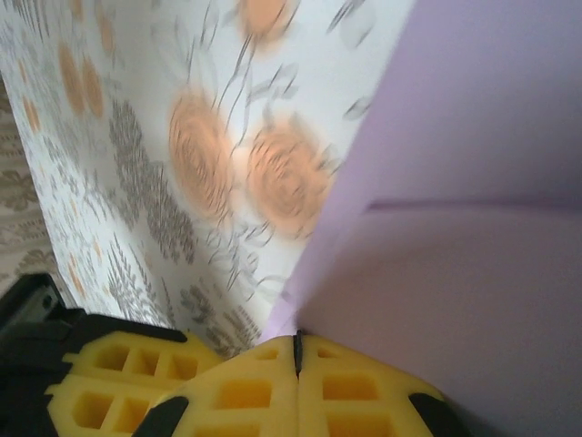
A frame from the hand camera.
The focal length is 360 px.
How do the surface at x=81, y=248 and the surface at x=363, y=372 compare, which is closer to the camera?
Options: the surface at x=81, y=248 | the surface at x=363, y=372
Answer: the surface at x=363, y=372
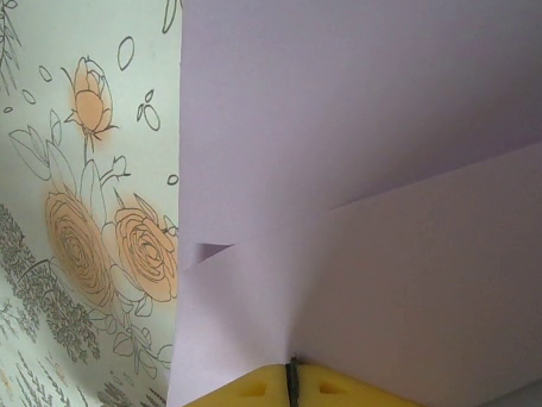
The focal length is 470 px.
How do the surface at x=386, y=398 and the surface at x=183, y=307 compare, which is closer to the camera?
Options: the surface at x=386, y=398 | the surface at x=183, y=307
Answer: the surface at x=386, y=398
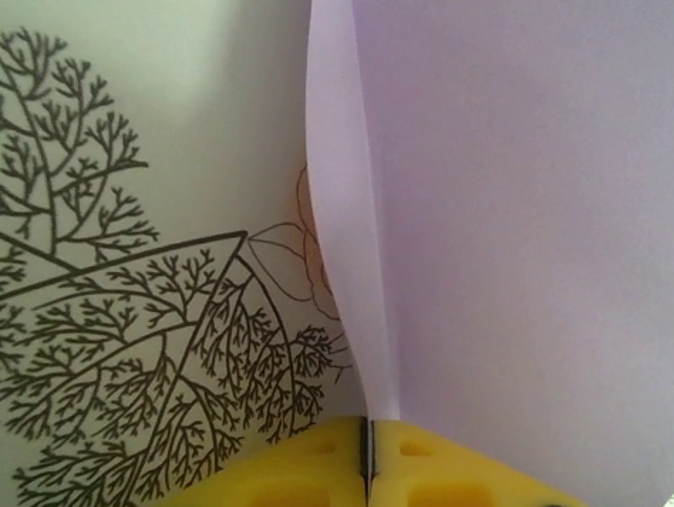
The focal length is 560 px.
How do the surface at x=354, y=0 and the surface at x=111, y=6 compare, which is closer to the camera?
Options: the surface at x=354, y=0 | the surface at x=111, y=6
Answer: the surface at x=111, y=6
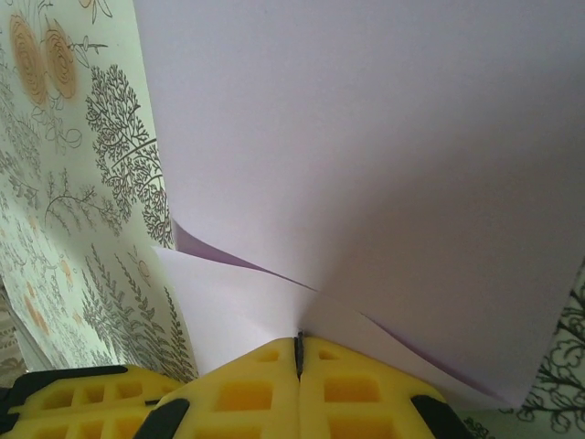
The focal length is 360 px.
How do the surface at x=238, y=370 and the surface at x=481, y=15 compare, which is closer to the camera?
Options: the surface at x=481, y=15 | the surface at x=238, y=370
Answer: the surface at x=481, y=15
